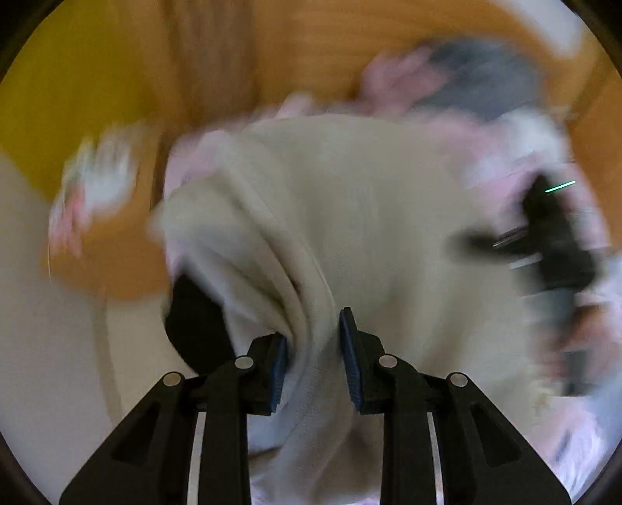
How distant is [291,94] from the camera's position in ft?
1.604

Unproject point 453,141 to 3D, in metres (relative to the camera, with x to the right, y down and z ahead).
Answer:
(0.328, -0.269, 0.428)

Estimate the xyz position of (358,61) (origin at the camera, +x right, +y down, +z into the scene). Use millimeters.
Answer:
(117, -479, 426)

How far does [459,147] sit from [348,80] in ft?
1.033

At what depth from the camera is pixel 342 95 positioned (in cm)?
51.5

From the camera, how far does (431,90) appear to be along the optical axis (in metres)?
0.414

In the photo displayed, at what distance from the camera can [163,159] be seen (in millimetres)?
456

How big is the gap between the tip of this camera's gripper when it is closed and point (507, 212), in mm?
559

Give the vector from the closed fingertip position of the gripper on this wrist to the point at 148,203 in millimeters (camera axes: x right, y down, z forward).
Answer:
(-329, -149, 270)

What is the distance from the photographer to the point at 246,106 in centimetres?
49.7

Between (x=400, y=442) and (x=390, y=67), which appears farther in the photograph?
(x=390, y=67)

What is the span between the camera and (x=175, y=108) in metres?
0.442

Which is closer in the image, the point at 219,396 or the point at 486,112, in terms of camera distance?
the point at 219,396

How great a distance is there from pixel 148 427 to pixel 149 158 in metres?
0.591

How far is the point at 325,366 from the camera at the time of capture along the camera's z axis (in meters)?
0.108

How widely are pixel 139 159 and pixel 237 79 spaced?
0.301 meters

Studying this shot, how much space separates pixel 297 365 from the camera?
10.3cm

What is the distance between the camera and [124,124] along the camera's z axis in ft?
1.453

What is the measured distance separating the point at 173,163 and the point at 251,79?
0.900ft

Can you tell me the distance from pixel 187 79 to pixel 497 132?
0.773 m

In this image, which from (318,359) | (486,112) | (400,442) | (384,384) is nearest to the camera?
(400,442)

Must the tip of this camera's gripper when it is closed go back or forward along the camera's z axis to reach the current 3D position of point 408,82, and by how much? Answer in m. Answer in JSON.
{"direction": "forward", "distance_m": 0.293}

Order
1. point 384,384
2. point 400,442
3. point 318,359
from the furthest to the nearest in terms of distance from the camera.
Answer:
point 318,359
point 384,384
point 400,442

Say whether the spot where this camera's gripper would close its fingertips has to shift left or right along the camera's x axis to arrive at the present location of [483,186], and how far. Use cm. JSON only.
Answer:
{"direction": "right", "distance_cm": 39.3}

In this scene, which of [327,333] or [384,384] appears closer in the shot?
[384,384]

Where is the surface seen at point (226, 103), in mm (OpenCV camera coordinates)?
(-205, -385, 477)

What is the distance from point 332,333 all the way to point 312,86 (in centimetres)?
58.6
